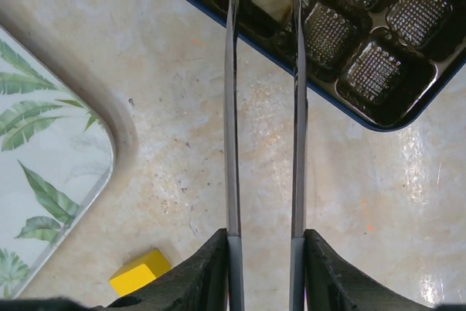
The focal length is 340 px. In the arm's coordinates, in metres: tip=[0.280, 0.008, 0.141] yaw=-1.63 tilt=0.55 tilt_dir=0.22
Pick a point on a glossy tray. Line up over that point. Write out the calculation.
Glossy tray: pixel (389, 46)
Spot straight below the gripper: (297, 160)
Gap right in the picture ≈ 0.059 m
Gap up in the picture ≈ 0.084 m
Picture right, in the arm's axes = (cos(yaw), sin(yaw)) = (cos(-1.63), sin(-1.63)) = (-0.059, -0.998)
Picture up, in the arm's axes = (-sin(yaw), cos(yaw)) = (0.998, -0.059)
Move = gap right × picture right + gap up × picture up = 0.059 × (-0.059, -0.998) + 0.084 × (0.998, -0.059) = (0.080, -0.064) m
Target = tip + move = (0.280, 0.008) + (0.080, -0.064) = (0.360, -0.056) m
Distance to move = √(0.080² + (-0.064)²) = 0.102 m
Lined up already (within 0.02 m)? 0.102 ≥ 0.02, so no
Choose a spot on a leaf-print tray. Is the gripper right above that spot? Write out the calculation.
Leaf-print tray: pixel (32, 145)
Spot straight below the gripper: (297, 160)
Gap right in the picture ≈ -0.235 m
Gap up in the picture ≈ 0.004 m
Picture right, in the arm's axes = (cos(yaw), sin(yaw)) = (cos(-1.63), sin(-1.63)) = (-0.059, -0.998)
Picture up, in the arm's axes = (-sin(yaw), cos(yaw)) = (0.998, -0.059)
Move = gap right × picture right + gap up × picture up = -0.235 × (-0.059, -0.998) + 0.004 × (0.998, -0.059) = (0.018, 0.234) m
Target = tip + move = (0.280, 0.008) + (0.018, 0.234) = (0.298, 0.242) m
Distance to move = √(0.018² + 0.234²) = 0.235 m
Lined up (within 0.02 m)? 0.235 ≥ 0.02, so no
